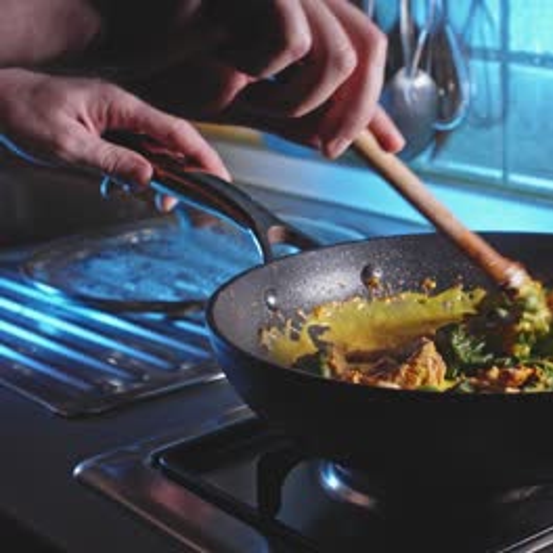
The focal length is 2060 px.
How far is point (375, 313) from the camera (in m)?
1.12
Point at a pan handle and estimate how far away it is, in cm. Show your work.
Location: (216, 197)
Edges: (107, 137), (313, 248)
Apparent size = sqrt((313 - 107)^2 + (248 - 137)^2) = 234 px
True size: about 13.3 cm
Depth = focal length * true size / apparent size = 2060 * 13.3 / 234 = 117.1 cm
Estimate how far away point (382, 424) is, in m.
0.87
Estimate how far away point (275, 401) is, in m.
0.89
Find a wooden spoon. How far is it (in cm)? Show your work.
Location: (440, 214)
Edges: (357, 139), (520, 285)
Apparent size = sqrt((520 - 357)^2 + (285 - 139)^2) = 219 px
True size: about 11.1 cm
Depth = focal length * true size / apparent size = 2060 * 11.1 / 219 = 104.4 cm
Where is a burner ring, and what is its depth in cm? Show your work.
Location: (411, 493)
Edges: (321, 484), (535, 493)
Apparent size = sqrt((535 - 321)^2 + (493 - 484)^2) = 214 px
True size: about 10.1 cm
Depth = focal length * true size / apparent size = 2060 * 10.1 / 214 = 97.2 cm
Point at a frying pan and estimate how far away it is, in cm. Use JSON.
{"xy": [461, 419], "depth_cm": 86.2}
